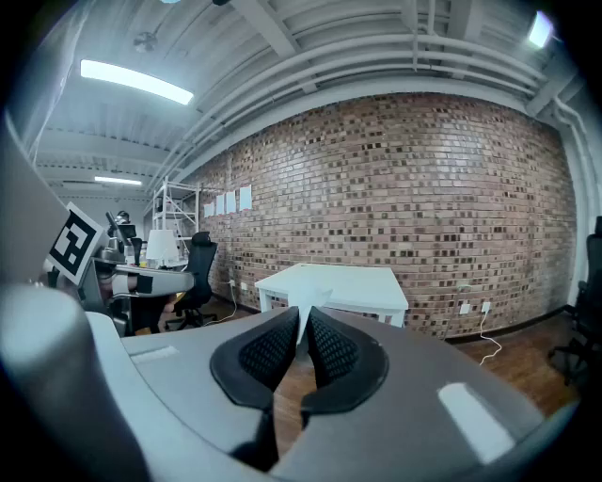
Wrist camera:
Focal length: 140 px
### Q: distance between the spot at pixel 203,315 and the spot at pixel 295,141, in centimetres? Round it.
about 221 centimetres

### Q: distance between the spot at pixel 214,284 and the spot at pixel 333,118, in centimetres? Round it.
about 275 centimetres

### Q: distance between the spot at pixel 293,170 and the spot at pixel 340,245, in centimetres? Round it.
about 86 centimetres

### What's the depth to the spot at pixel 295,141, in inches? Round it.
about 52 inches

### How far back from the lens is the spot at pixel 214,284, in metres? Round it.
about 2.03 metres

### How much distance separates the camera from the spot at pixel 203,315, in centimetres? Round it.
about 134 centimetres

